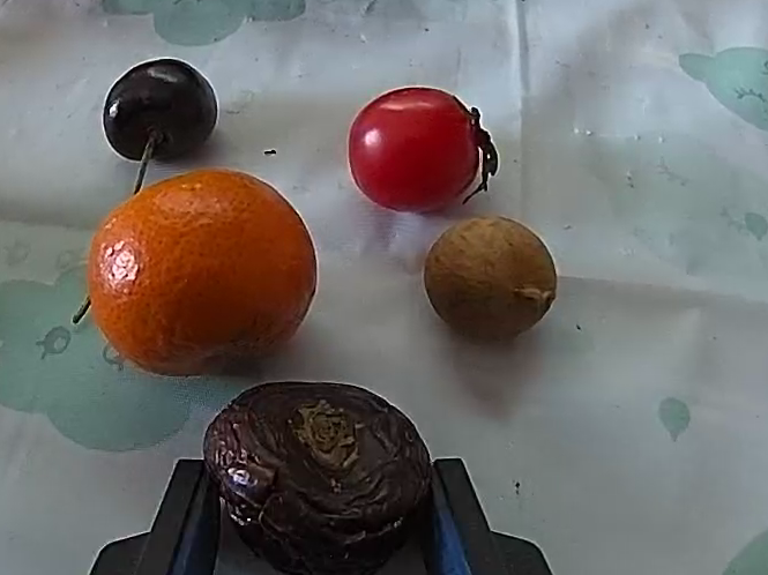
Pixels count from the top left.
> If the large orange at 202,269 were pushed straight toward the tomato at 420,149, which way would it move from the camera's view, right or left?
right
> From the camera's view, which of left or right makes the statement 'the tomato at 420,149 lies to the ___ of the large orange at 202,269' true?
right
